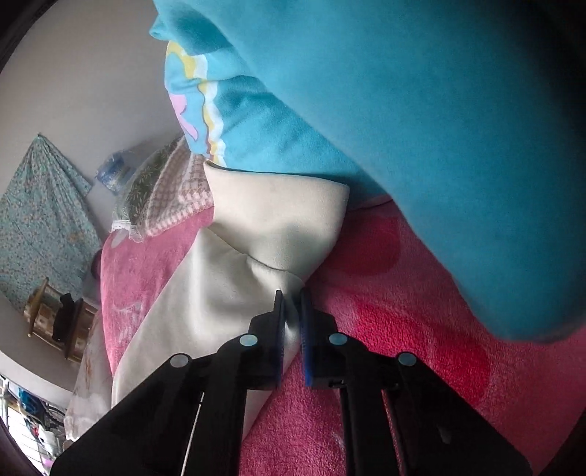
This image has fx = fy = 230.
point (x=314, y=337) distance from lens: 8 cm
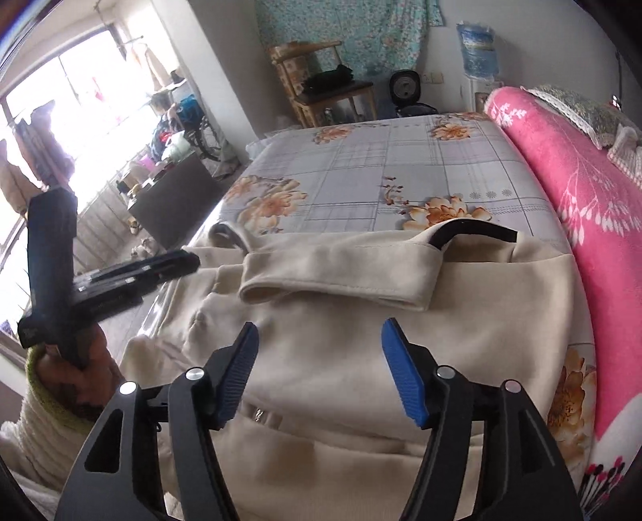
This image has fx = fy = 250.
point (x=125, y=297) distance from lens: 12 cm
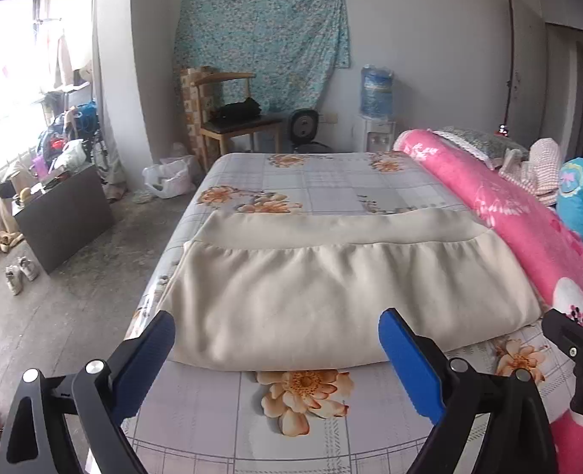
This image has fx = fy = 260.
point (x=102, y=194) distance from lens: 117 cm
